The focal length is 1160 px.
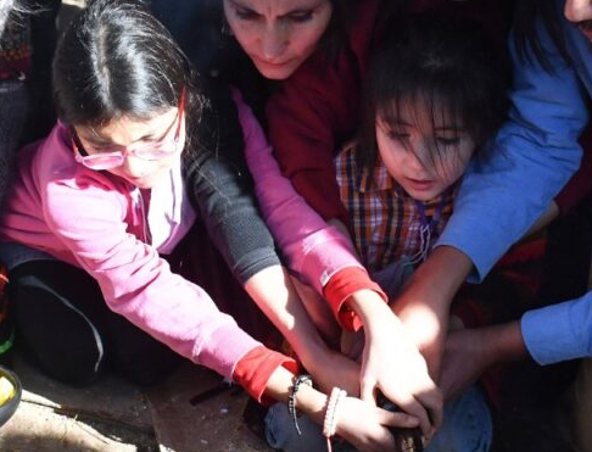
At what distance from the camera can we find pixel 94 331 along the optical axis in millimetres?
3296

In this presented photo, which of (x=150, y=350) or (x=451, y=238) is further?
(x=150, y=350)

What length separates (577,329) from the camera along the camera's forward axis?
2.68m

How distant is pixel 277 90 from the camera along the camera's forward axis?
3.10 meters

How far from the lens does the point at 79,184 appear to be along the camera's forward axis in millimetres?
2893

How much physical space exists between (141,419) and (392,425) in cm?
86

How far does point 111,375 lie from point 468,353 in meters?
1.12

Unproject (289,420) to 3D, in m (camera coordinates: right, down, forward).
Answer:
(-0.02, 0.51, 3.04)

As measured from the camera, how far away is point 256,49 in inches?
112

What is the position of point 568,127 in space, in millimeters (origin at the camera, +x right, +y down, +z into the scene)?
(675, -245, 2850)

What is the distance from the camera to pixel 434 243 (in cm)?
304

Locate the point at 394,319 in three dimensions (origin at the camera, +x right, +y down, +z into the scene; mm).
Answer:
(231, 221, 2715)

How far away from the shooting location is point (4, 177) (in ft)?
10.7

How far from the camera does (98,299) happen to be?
132 inches

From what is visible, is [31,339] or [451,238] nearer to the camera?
[451,238]

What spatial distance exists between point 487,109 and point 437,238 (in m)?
0.40

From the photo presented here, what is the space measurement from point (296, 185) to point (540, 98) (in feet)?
2.19

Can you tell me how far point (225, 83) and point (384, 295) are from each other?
2.39 feet

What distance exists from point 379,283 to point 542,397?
0.66 metres

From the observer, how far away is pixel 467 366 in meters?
2.83
